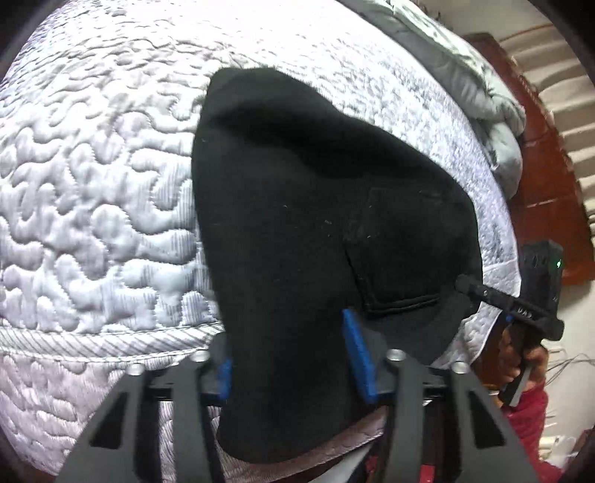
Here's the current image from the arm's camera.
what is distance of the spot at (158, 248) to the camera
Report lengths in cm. approx. 10.8 cm
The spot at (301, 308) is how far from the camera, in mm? approx. 120 mm
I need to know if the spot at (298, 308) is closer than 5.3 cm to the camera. nope
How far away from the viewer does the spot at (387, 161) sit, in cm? approx. 14.5 cm
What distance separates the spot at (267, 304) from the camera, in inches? approx. 4.5 in
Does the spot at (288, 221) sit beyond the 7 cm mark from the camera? yep
